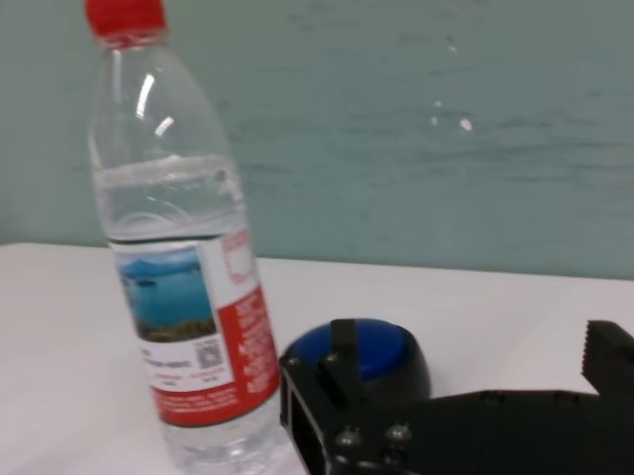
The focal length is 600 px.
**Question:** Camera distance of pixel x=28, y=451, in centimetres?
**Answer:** 35 centimetres

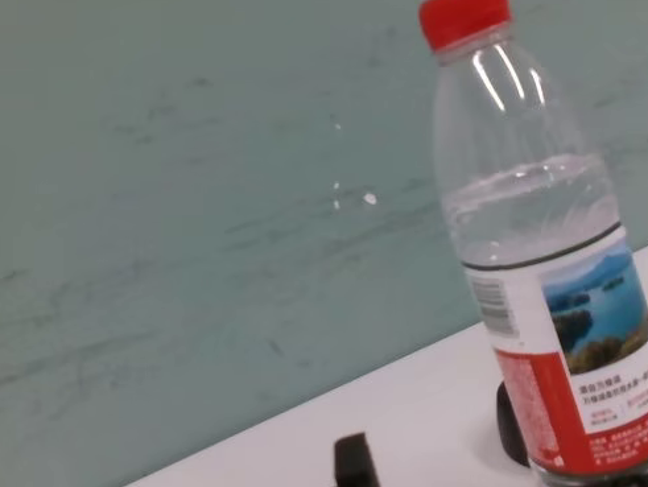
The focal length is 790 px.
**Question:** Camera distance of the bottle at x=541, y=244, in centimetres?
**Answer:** 29 centimetres

